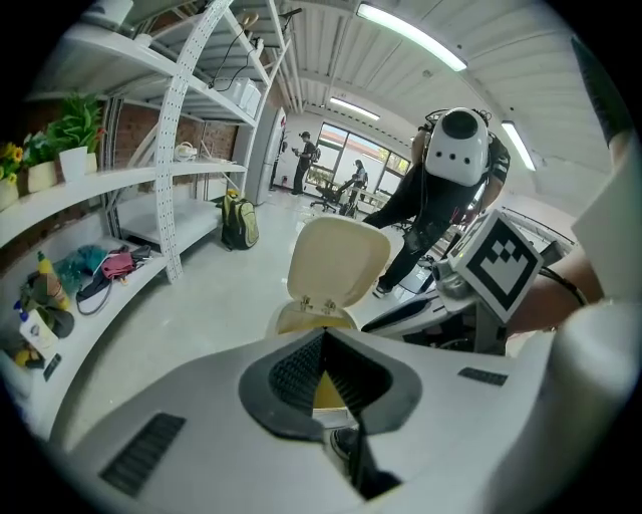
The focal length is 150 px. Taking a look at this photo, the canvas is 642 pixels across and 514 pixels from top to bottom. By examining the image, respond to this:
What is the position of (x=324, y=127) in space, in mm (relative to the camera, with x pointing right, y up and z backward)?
(99, 3856, -3761)

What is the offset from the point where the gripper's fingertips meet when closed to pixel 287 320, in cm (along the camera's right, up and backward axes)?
(-9.4, -11.2, -25.1)

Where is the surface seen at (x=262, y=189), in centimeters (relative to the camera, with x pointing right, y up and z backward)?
(-90.8, 102.7, -213.7)

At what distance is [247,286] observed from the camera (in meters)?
0.850

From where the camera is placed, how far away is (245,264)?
1.011m

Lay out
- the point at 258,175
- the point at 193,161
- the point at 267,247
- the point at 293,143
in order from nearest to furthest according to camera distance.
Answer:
1. the point at 193,161
2. the point at 267,247
3. the point at 258,175
4. the point at 293,143

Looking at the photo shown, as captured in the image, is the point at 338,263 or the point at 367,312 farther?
the point at 367,312

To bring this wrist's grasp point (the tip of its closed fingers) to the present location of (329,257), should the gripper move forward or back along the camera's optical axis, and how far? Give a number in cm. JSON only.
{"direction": "forward", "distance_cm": 18.0}

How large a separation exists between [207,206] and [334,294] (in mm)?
1519

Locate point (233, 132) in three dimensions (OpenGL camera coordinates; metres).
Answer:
(-1.245, 1.754, -1.602)

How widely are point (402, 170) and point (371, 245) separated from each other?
552.6cm

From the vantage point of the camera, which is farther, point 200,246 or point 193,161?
point 200,246

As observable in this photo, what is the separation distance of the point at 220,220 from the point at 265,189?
56.72 inches

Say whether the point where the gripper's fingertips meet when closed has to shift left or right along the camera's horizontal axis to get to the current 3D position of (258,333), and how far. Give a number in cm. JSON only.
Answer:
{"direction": "left", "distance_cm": 30.2}

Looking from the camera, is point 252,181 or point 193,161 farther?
point 252,181

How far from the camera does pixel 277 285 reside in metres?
0.943

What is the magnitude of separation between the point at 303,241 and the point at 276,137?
2401 mm

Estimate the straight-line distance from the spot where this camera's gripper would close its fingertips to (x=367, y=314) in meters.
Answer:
0.991

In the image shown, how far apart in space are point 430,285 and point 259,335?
1.705m

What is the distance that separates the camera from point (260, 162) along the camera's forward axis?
6.086 feet

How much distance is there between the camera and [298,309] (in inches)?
14.12

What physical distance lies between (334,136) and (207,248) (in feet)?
15.738

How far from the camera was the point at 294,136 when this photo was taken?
3.647 metres

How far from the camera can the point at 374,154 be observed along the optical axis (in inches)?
162.70

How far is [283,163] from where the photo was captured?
152.80 inches

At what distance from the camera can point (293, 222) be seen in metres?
2.065

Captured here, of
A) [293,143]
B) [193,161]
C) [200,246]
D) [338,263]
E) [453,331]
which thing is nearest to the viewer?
[453,331]
